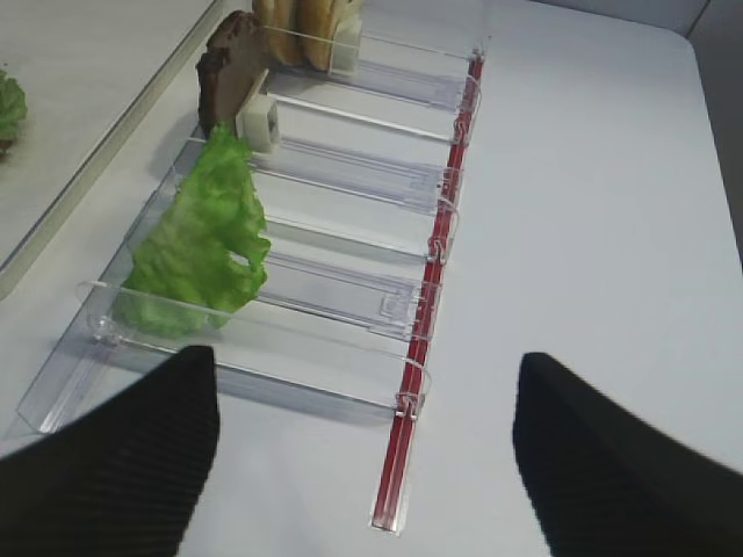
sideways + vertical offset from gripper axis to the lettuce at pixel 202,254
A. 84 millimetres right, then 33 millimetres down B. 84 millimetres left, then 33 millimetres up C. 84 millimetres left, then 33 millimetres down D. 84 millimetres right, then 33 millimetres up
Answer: C
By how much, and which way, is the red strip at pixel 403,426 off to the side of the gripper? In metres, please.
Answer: 0.016 metres right.
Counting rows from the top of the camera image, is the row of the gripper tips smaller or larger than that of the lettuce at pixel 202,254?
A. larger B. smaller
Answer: A
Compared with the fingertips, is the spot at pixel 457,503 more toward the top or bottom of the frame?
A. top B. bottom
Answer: B
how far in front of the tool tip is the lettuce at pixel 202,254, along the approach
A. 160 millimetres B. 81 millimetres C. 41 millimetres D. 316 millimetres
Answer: A
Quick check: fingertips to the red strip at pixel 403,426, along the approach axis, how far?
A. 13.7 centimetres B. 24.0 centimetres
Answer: A
